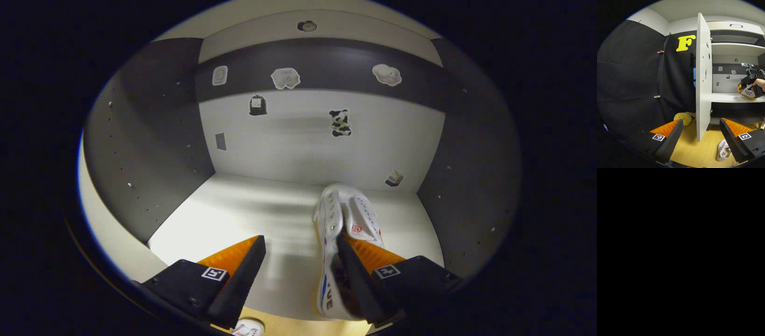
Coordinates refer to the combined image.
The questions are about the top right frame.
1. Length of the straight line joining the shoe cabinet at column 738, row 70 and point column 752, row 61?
8 in
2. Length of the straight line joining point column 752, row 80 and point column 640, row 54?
43 in
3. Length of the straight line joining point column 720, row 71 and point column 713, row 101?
15 in
